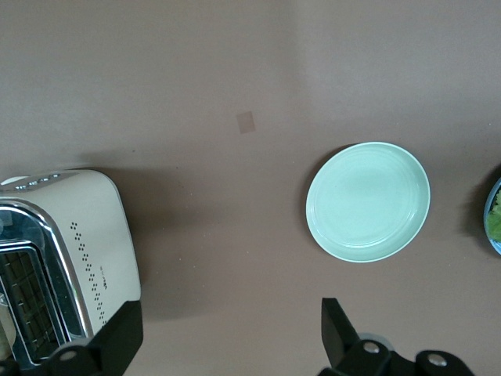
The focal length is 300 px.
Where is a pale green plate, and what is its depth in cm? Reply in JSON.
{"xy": [368, 201], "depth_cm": 49.2}
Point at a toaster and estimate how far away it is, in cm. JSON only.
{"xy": [68, 266], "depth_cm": 31.8}
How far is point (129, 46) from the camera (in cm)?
42.5
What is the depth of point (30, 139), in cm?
45.2
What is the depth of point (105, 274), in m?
0.385
